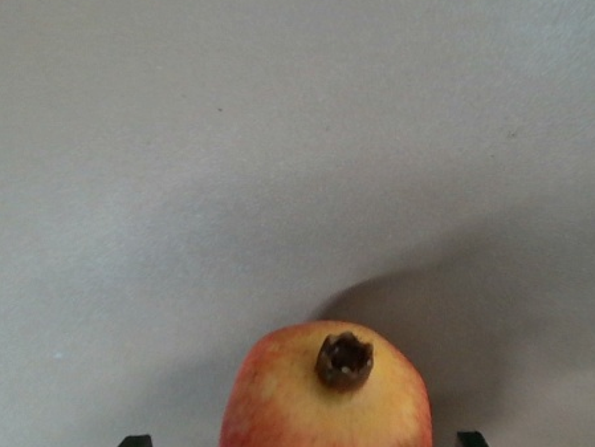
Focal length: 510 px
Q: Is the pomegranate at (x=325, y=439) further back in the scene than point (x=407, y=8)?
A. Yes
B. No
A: B.
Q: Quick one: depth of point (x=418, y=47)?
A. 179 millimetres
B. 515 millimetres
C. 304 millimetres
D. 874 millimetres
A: A.
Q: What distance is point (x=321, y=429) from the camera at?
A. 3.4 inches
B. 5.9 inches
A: B.
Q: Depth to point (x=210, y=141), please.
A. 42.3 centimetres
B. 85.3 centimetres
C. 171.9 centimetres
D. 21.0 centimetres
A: D.
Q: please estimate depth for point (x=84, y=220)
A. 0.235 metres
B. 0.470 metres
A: A.
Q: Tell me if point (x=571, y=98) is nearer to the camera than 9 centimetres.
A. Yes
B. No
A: B.
